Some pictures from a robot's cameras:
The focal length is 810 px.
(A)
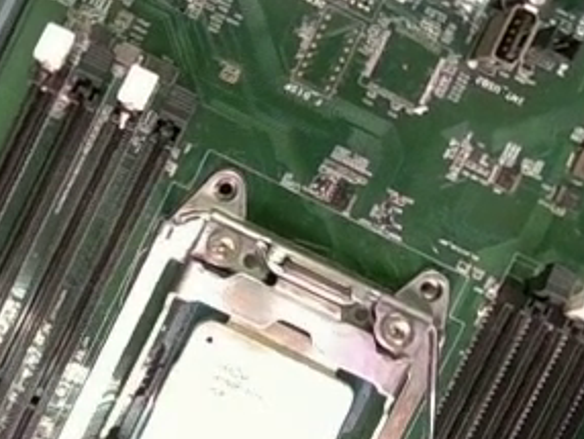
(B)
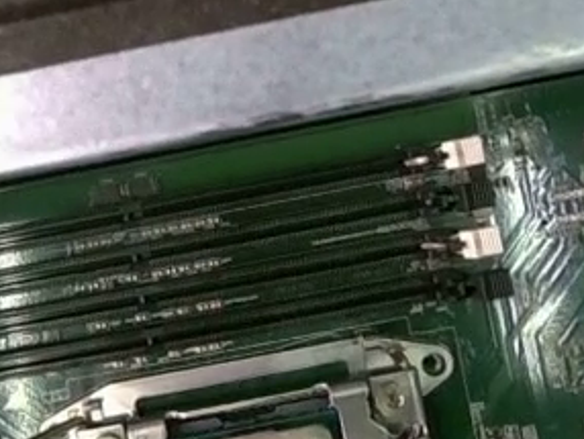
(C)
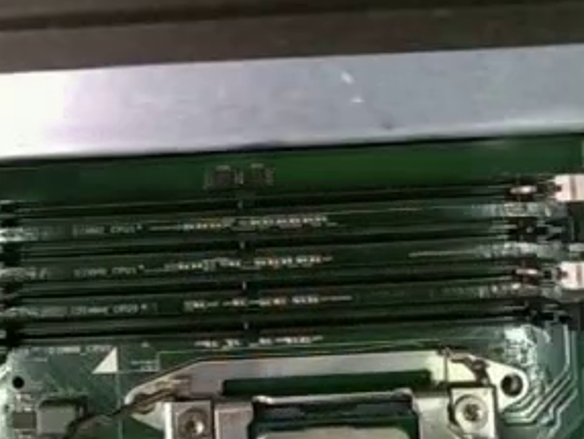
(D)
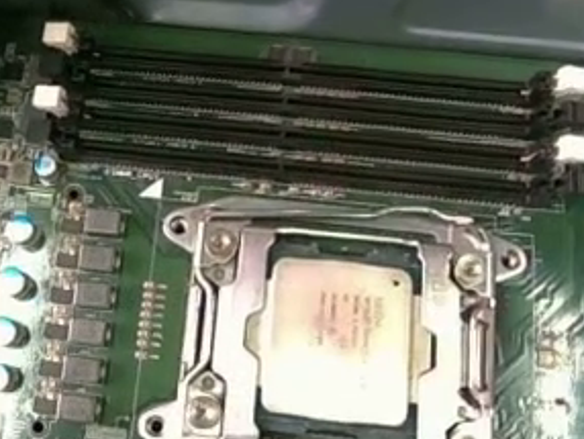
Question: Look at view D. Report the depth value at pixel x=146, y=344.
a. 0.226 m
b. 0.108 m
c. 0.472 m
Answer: a

